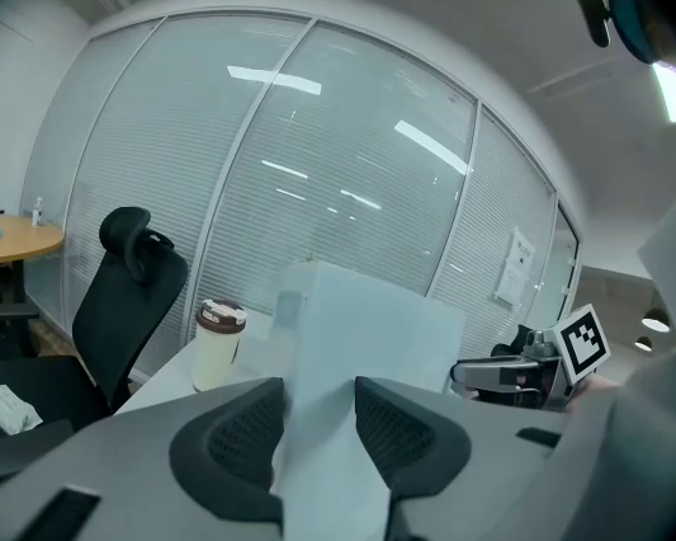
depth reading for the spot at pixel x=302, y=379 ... 102 millimetres
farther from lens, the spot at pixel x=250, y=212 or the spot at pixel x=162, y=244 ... the spot at pixel x=250, y=212
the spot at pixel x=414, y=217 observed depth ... 915 millimetres
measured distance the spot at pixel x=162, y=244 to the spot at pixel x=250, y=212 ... 385 millimetres
